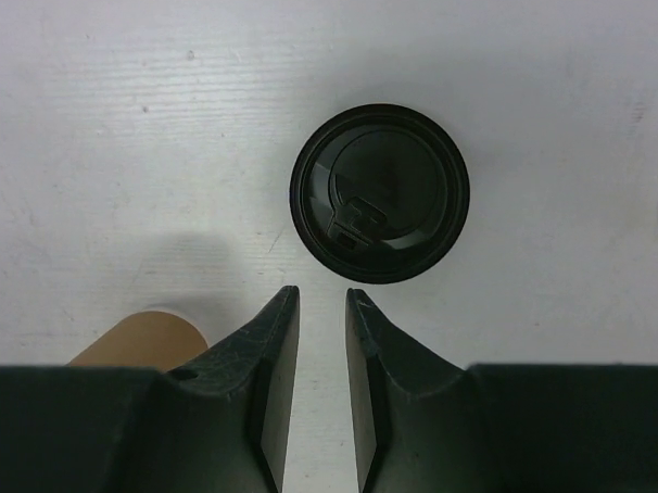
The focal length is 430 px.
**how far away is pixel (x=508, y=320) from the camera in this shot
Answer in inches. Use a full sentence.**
The camera is separated from pixel (x=508, y=320) by 11.0 in.

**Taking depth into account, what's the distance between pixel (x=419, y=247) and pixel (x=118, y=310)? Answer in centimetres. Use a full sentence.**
The actual distance between pixel (x=419, y=247) and pixel (x=118, y=310) is close to 19.1 cm.

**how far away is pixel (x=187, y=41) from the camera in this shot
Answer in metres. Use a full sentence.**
The camera sees pixel (x=187, y=41) at a depth of 0.222 m.

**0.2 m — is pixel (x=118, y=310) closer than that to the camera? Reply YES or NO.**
NO

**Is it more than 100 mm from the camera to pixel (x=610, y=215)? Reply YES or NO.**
YES

